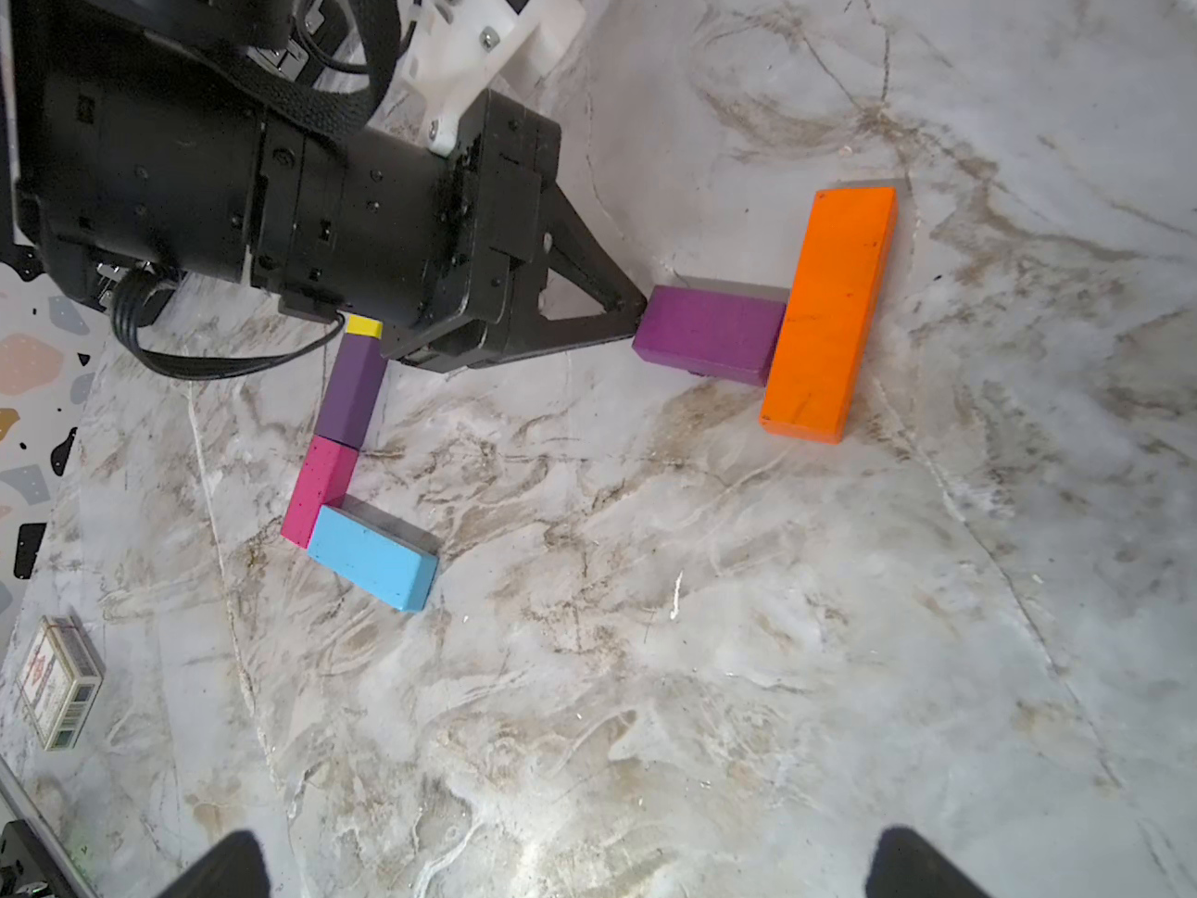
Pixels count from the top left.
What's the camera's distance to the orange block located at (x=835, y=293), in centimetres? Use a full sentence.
From where the picture was taken, the orange block located at (x=835, y=293) is about 23.0 cm away.

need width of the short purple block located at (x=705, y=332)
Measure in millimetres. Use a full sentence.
The short purple block located at (x=705, y=332) is roughly 32 mm across.

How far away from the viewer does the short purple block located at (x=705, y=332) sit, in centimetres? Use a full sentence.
In this image, the depth of the short purple block located at (x=705, y=332) is roughly 25.3 cm.

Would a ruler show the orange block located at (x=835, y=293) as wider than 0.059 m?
No

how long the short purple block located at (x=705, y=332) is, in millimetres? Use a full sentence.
Judging from the image, the short purple block located at (x=705, y=332) is about 57 mm long.

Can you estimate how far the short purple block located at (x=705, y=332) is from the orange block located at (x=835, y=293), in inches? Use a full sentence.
The 3D distance between the orange block located at (x=835, y=293) and the short purple block located at (x=705, y=332) comes to 1.9 in.

